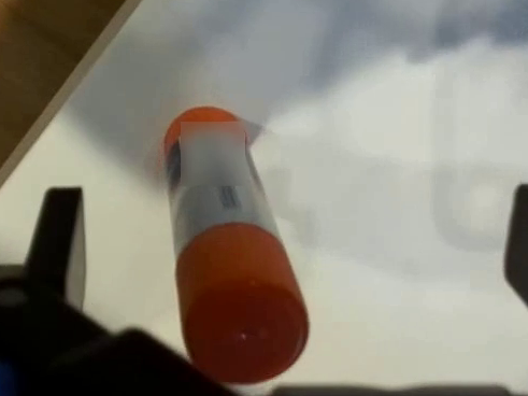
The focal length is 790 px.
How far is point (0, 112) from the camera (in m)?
1.044
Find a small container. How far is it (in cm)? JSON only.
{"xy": [245, 321], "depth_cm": 16.3}
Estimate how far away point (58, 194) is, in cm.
15.1
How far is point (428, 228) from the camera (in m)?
0.275
